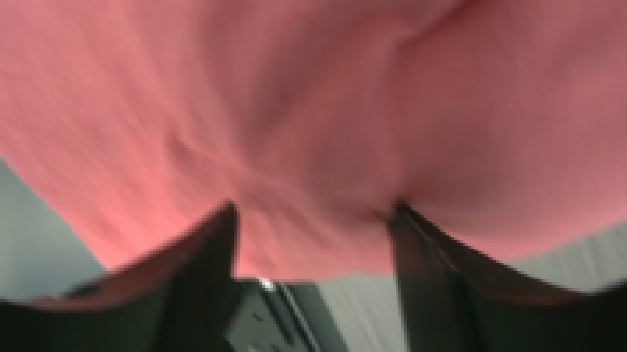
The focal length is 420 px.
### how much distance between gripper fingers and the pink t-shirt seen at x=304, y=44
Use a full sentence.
Measured at the fingertips, my distance to the pink t-shirt seen at x=304, y=44 is 5.8cm.

